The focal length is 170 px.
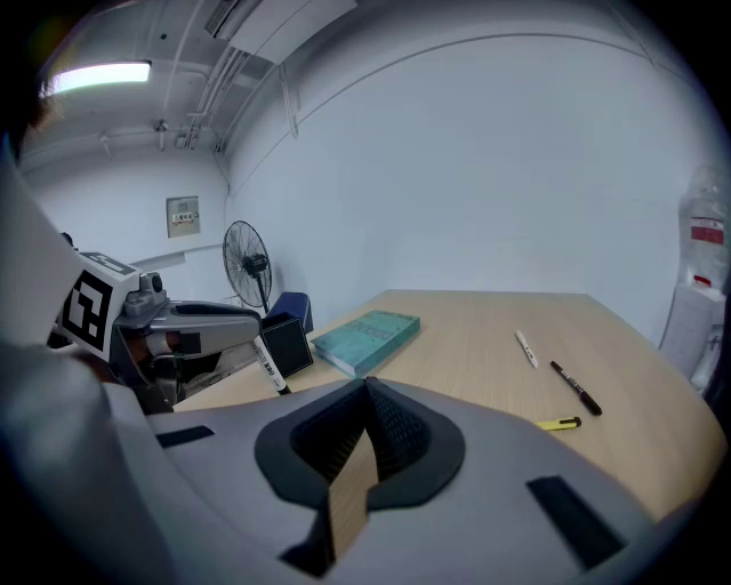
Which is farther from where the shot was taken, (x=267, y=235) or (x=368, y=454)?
(x=267, y=235)

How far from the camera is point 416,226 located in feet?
2.595

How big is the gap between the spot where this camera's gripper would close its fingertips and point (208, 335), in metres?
0.124

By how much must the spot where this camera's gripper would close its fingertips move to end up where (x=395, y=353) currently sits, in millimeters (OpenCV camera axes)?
(72, 82, 265)

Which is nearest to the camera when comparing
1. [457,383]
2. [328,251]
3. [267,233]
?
[457,383]

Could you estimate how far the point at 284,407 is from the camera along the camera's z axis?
2.68 inches

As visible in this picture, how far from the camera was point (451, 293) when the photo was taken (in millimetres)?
738

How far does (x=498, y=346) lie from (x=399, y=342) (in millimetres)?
227

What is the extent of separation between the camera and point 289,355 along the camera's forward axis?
1.085ft

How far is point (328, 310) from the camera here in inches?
51.49

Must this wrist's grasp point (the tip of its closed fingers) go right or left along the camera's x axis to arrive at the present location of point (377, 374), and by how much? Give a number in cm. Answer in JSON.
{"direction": "right", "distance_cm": 2.8}

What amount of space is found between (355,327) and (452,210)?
2.144 feet

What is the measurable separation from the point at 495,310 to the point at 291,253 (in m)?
1.419

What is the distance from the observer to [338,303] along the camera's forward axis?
122.6 centimetres

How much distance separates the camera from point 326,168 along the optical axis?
38.07 inches

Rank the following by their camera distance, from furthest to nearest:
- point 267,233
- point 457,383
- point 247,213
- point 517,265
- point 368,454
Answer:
1. point 247,213
2. point 267,233
3. point 517,265
4. point 457,383
5. point 368,454

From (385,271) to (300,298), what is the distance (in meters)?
0.481

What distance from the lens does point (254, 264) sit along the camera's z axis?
1.314 metres

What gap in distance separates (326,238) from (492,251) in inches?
38.27

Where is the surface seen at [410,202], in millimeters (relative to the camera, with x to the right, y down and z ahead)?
(213, -438, 768)

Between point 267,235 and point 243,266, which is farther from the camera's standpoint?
point 267,235

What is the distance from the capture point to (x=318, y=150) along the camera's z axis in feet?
3.140

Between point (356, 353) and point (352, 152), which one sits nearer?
point (356, 353)

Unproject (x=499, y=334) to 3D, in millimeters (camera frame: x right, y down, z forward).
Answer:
(332, 102, 364)

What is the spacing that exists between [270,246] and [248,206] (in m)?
0.661

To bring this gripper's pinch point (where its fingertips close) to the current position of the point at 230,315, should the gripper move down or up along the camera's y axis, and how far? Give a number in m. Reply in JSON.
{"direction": "up", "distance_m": 0.032}

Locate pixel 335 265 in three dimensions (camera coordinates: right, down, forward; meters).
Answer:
(-0.212, -0.186, 1.146)
